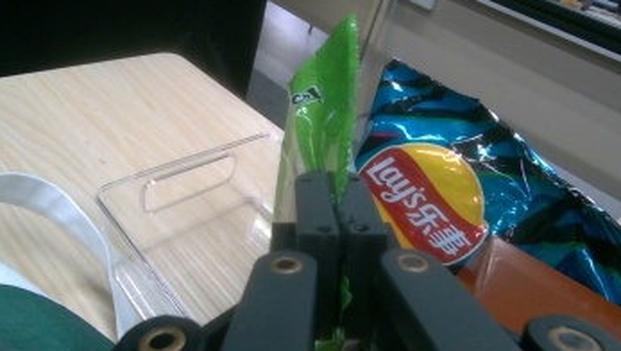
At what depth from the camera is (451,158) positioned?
174 mm

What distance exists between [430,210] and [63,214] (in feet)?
0.760

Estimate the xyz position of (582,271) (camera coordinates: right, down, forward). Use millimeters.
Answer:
(85, 30, 125)

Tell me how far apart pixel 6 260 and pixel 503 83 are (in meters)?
1.379

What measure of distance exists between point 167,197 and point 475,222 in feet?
0.892

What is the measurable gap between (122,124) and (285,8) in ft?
4.896

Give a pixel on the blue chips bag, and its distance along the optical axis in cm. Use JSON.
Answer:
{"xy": [450, 194], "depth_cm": 17.1}

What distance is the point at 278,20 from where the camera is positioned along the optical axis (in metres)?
2.529

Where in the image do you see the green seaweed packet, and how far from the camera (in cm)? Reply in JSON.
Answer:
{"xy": [319, 113], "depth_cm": 12.3}

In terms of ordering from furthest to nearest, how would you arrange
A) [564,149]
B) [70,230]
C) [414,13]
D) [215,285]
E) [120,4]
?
[414,13] > [564,149] > [120,4] > [215,285] > [70,230]

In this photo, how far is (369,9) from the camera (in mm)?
1490

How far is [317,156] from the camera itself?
0.395 ft

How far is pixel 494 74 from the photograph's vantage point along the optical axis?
1303mm

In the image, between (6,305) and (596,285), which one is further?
(6,305)

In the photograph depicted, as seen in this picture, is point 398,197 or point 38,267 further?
point 38,267

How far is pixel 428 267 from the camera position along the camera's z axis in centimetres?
7.0

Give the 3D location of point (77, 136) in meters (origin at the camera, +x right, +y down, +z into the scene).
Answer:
(-0.236, -0.039, 0.382)

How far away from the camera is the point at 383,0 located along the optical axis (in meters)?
1.430

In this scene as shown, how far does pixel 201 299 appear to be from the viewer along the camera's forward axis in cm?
28.6
